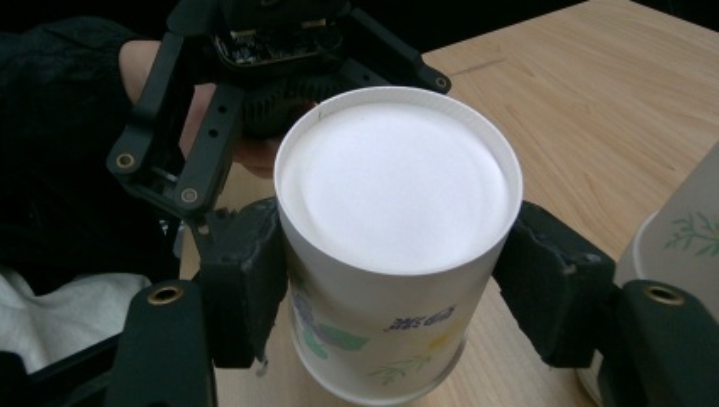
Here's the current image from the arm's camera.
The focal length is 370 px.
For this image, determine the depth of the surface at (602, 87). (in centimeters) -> 37.4 cm.
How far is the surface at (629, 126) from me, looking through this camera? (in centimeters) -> 32.9 cm.
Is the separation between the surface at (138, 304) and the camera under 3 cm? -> No.
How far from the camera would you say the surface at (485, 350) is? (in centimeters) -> 22.6 cm.
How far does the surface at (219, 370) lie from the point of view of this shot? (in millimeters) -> 251 mm.
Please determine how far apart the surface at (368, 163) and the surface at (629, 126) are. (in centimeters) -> 34.9 cm.
